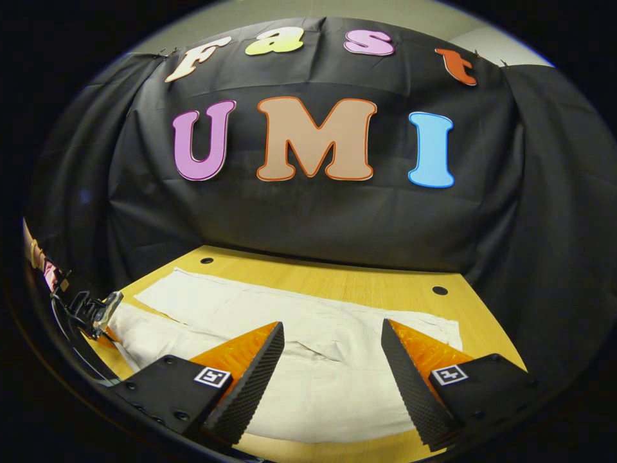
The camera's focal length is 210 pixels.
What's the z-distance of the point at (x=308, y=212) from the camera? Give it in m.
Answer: Approx. 0.596 m.
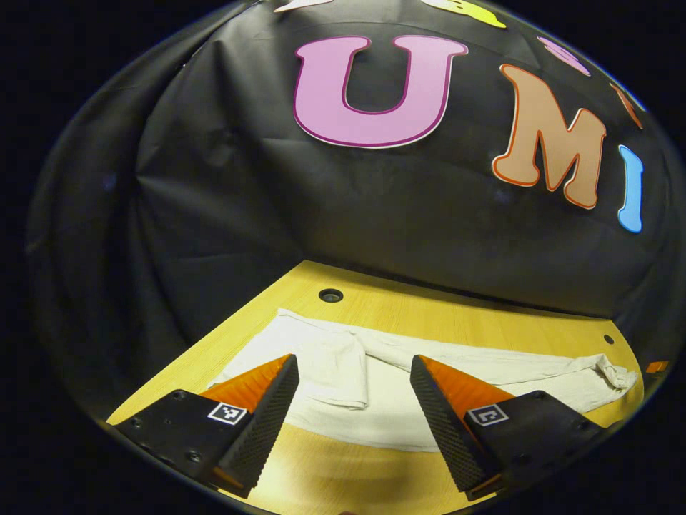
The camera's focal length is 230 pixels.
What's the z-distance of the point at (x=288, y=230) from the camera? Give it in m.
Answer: Approx. 0.538 m.
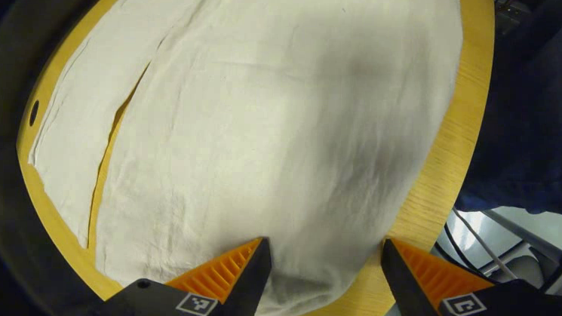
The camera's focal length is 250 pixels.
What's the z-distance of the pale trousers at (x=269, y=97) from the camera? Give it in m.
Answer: Approx. 0.149 m.
